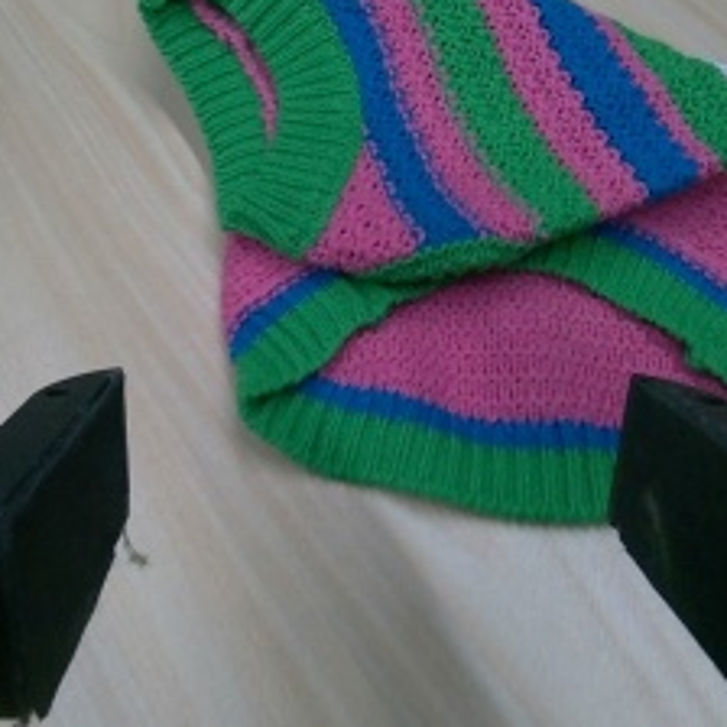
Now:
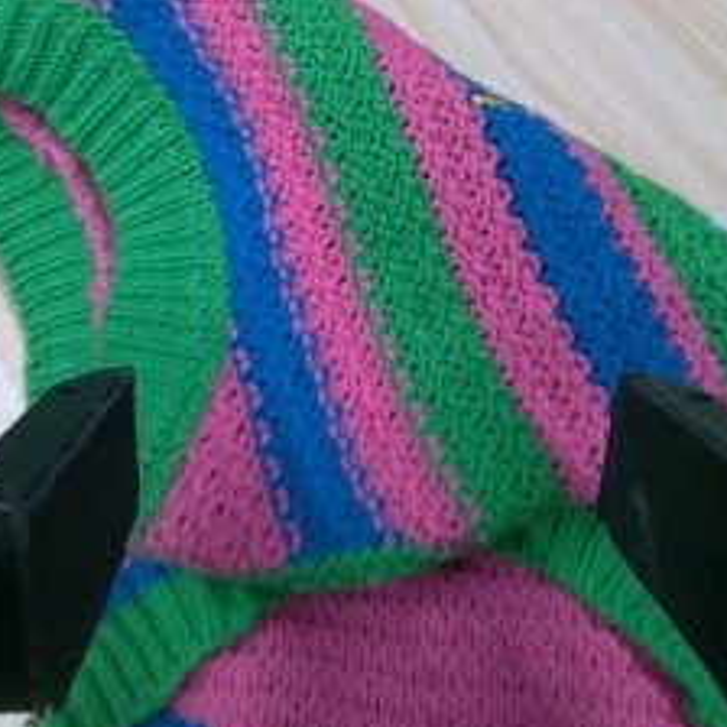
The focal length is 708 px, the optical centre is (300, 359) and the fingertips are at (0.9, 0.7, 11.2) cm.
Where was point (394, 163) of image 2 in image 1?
[471, 22]
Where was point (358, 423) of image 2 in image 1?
[454, 180]
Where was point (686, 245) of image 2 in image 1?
[665, 63]
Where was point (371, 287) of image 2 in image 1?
[457, 102]
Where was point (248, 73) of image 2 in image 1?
out of view
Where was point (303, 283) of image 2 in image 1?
[411, 101]
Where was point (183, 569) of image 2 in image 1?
[340, 271]
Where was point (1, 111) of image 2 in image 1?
[195, 7]
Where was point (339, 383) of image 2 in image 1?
[438, 160]
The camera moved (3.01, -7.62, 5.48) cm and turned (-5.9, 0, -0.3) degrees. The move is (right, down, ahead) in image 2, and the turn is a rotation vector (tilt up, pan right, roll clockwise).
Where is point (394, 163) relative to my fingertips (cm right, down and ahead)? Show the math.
Match in image 1: (471, 22)
Lens distortion: small
With the camera's turn undone = (471, 22) rotated by (5.9, 0, 0.3) degrees = (483, -71)
Shift in y = -71 - 163 = -234 px
Pixels from centre = -71 - 359 = -430 px
Depth = (focal length * move down - pixels from centre * move ahead) / shift = (708 * (-7.62) - (-430) * 5.48) / (-234) = (-5394.96 - (-2356.4)) / (-234) = -3038.56 / (-234) = 13.0 cm
Right of the camera = (x - centre x) * depth / focal length = (394 - 300) * 13.0 / 708 = 1.7 cm
Down from the camera = (y - centre y) * depth / focal length = (163 - 359) * 13.0 / 708 = -3.6 cm
Offset = (right, down, depth) - fingertips = (1.7, -3.6, 13.0) - (0.9, 0.7, 11.2) = (0.8, -4.3, 1.8) cm
Would closing now pinch that exact spot? no
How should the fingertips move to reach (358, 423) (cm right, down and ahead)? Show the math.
Match in image 1: (454, 180)
Lens distortion: small
With the camera's turn undone = (454, 180) rotated by (5.9, 0, 0.3) degrees = (460, 101)
Shift in y = 101 - 423 = -322 px
Pixels from centre = 101 - 359 = -258 px
Depth = (focal length * move down - pixels from centre * move ahead) / shift = (708 * (-7.62) - (-258) * 5.48) / (-322) = (-5394.96 - (-1413.84)) / (-322) = -3981.12 / (-322) = 12.4 cm
Right of the camera = (x - centre x) * depth / focal length = (358 - 300) * 12.4 / 708 = 1.0 cm
Down from the camera = (y - centre y) * depth / focal length = (423 - 359) * 12.4 / 708 = 1.1 cm
Offset = (right, down, depth) - fingertips = (1.0, 1.1, 12.4) - (0.9, 0.7, 11.2) = (0.1, 0.4, 1.2) cm
Would closing now pinch that exact spot? maybe
